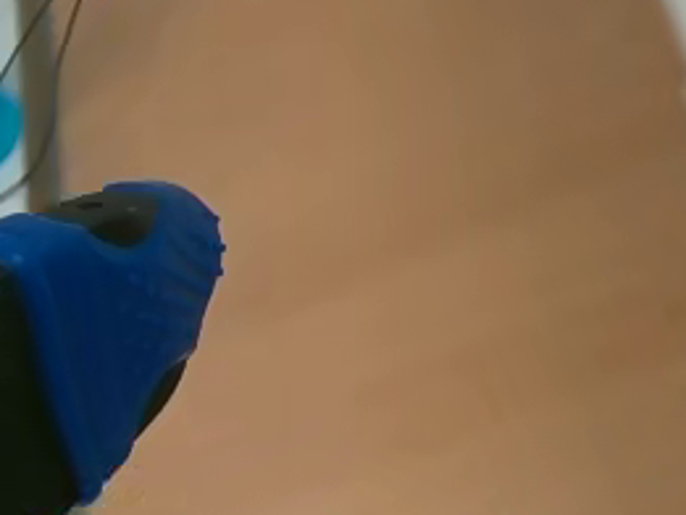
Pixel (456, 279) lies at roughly 58 centimetres from the camera.
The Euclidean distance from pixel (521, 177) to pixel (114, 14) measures 37 centimetres.
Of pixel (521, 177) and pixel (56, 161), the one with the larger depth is pixel (56, 161).
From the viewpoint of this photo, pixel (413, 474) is 56 centimetres away.
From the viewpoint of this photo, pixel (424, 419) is 57 centimetres away.
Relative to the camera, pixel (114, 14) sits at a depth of 80 centimetres.
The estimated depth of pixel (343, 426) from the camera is 59 centimetres.
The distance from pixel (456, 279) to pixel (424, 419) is 8 centimetres.
